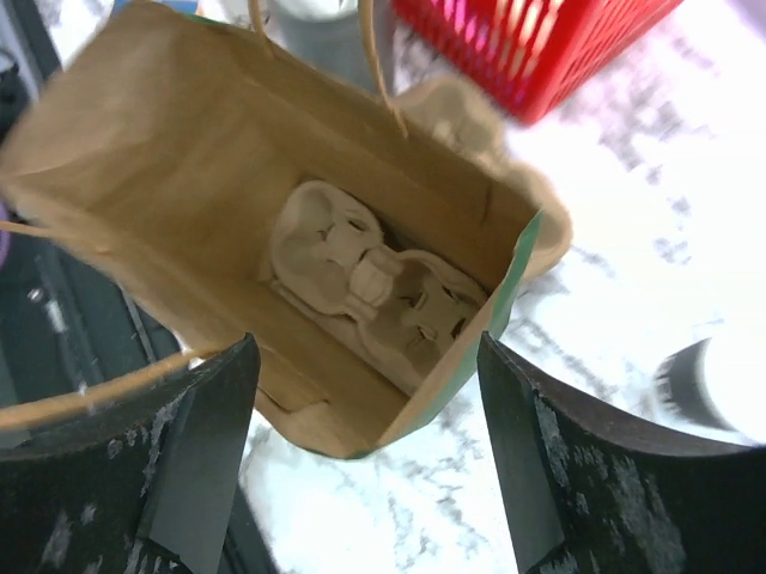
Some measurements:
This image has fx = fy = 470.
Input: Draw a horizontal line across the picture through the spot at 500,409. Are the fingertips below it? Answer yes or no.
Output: no
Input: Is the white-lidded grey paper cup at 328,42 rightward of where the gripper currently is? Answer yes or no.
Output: no
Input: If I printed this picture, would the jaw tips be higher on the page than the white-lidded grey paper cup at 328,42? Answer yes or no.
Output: no
